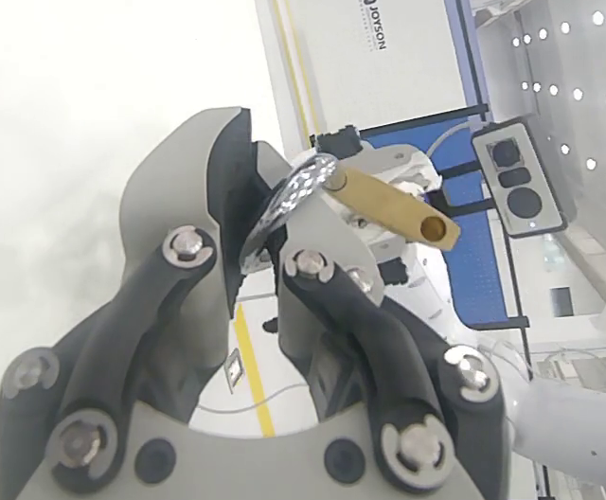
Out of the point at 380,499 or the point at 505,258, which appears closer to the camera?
the point at 380,499

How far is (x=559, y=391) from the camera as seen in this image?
0.526 m

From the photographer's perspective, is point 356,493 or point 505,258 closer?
point 356,493

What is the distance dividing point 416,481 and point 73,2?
33.7cm

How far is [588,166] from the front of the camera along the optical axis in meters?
7.110

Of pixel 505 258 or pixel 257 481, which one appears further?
pixel 505 258

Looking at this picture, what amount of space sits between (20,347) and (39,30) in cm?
18.8

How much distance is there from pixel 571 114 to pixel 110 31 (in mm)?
8177

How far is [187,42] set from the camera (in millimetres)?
430

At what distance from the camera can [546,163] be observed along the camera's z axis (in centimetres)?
26.1

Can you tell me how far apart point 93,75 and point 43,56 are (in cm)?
4.7

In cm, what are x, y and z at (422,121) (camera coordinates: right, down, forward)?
(77.2, -81.3, 288.1)

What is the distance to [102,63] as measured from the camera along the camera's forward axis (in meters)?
0.305

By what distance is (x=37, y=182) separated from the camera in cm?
24.9

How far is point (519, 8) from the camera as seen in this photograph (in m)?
6.652

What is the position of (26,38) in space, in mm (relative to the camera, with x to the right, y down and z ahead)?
(-166, -124, 238)

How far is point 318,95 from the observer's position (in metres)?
3.006
